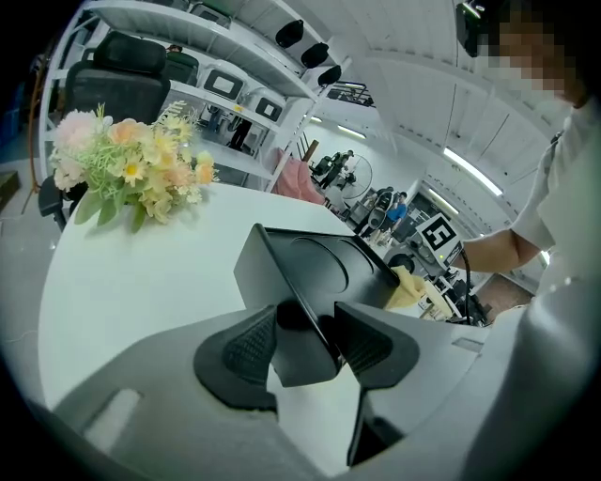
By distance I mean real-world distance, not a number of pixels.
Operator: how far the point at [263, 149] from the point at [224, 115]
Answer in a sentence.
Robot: Taking depth into account, the point at [263, 149] and the point at [224, 115] are 432.5 cm apart.
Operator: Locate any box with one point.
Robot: [303, 349]
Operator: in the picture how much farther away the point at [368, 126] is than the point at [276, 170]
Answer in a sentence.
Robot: The front-to-back separation from the point at [276, 170] back to the point at [368, 126] is 218.3 cm.
